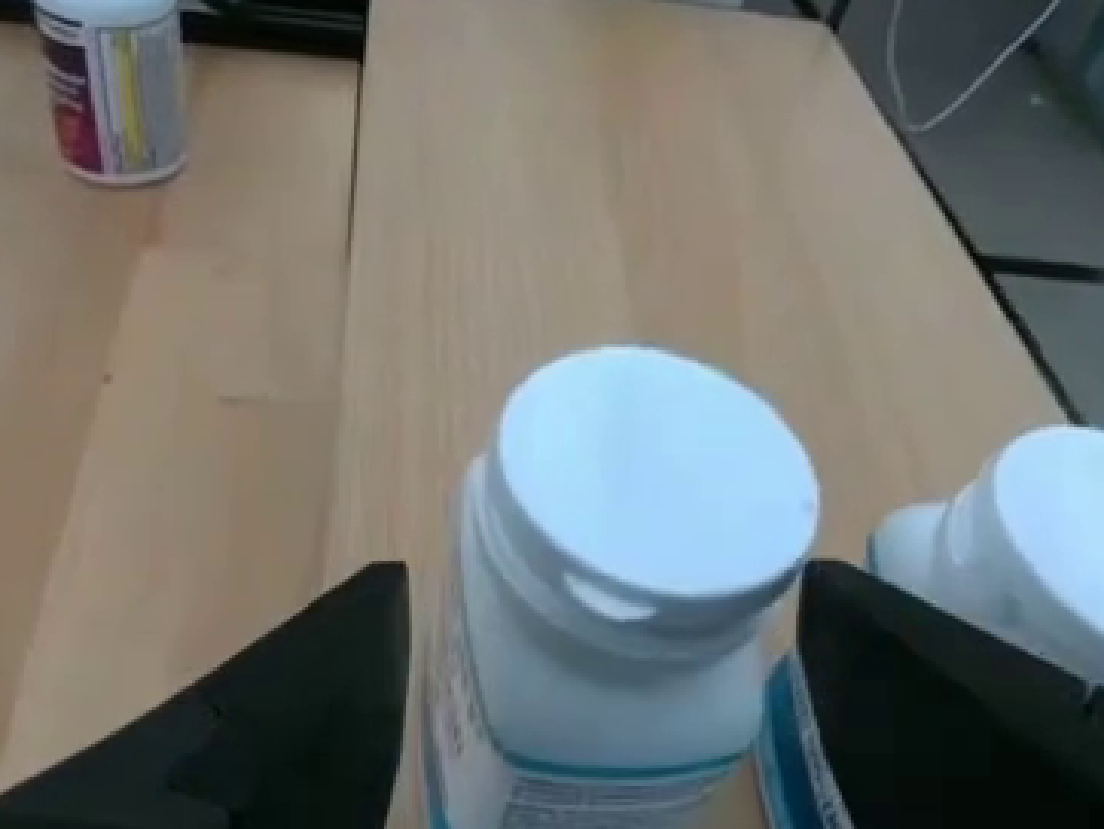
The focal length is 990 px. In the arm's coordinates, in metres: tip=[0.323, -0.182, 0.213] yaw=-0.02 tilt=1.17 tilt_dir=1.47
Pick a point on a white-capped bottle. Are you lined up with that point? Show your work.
White-capped bottle: at (629, 635)
Where the gripper would land if lowered vertically: (601, 599)
Gap right in the picture ≈ 0.001 m
Gap up in the picture ≈ -0.008 m
Picture right, in the arm's axes = (cos(yaw), sin(yaw)) = (cos(-0.02), sin(-0.02)) = (1.000, -0.020)
Picture up, in the arm's axes = (-sin(yaw), cos(yaw)) = (0.020, 1.000)
Move = gap right × picture right + gap up × picture up = 0.001 × (1.000, -0.020) + (-0.008) × (0.020, 1.000) = (0.001, -0.008) m
New position = tip + move = (0.323, -0.182) + (0.001, -0.008) = (0.324, -0.190) m
Length of the move = √(0.001² + (-0.008)²) = 0.008 m
Lined up (within 0.02 m)? 0.008 < 0.02, so yes
